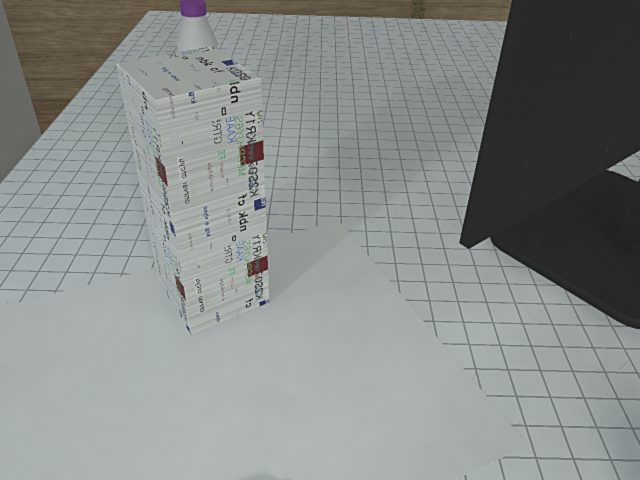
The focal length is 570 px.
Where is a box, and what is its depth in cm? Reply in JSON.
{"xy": [201, 180], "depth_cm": 38.2}
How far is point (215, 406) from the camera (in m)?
0.402
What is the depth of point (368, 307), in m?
0.485
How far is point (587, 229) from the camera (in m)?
0.567
